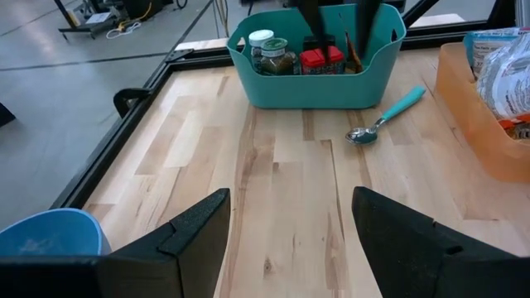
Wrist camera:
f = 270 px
What is the depth gap between the gripper fingertips and the pale blue handle, along the approach direction only? 34.7 cm.
How far is the spoon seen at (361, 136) from where the fingertips are? 31.1 cm.
What lateral offset do the fingertips have to make up to be aligned with the pale blue handle? Right: 22.5 cm.
